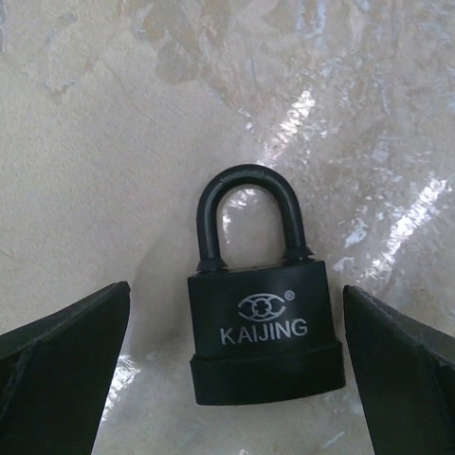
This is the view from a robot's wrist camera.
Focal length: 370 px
- Is the black padlock at <263, 327> positioned to the left or right of the gripper in this frame? Tell me briefly.
- To center on the black padlock at <263, 327>, the arm must translate right.
